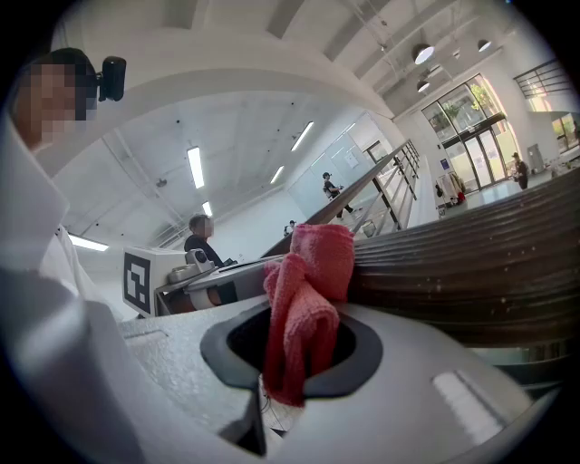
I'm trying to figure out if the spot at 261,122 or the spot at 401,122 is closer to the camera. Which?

The spot at 261,122

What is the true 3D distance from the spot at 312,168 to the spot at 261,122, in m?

2.68 metres

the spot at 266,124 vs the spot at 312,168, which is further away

The spot at 312,168

